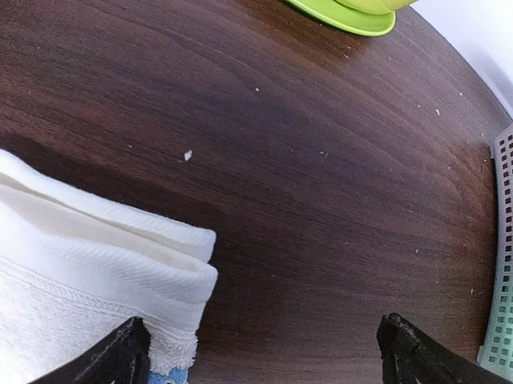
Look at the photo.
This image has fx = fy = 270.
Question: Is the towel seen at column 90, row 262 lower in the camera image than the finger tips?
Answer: No.

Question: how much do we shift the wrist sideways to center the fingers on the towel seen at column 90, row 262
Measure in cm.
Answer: Roughly 6.4 centimeters left for the towel seen at column 90, row 262.

